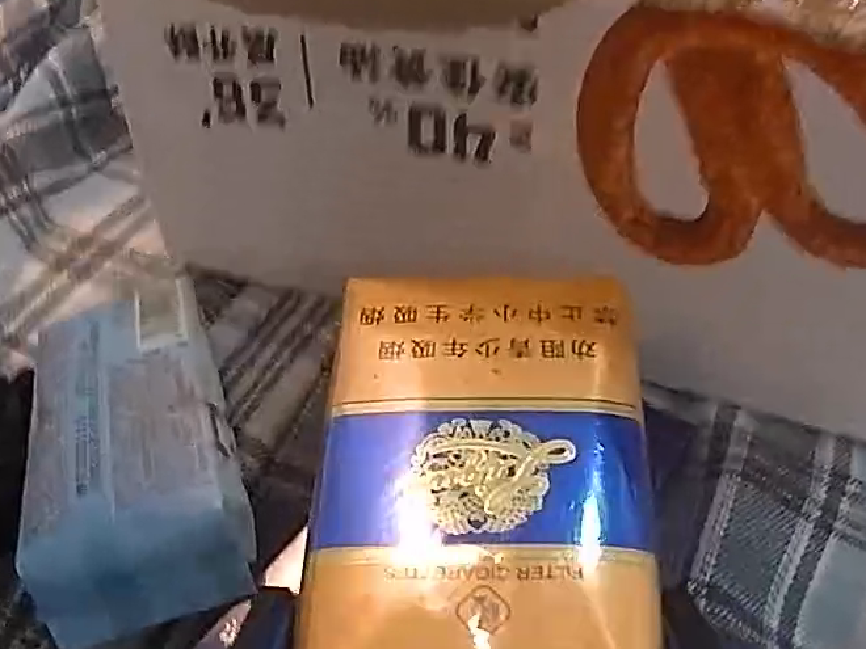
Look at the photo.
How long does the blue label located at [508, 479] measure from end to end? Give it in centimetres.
4.9
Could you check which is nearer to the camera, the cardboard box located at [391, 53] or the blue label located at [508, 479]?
blue label
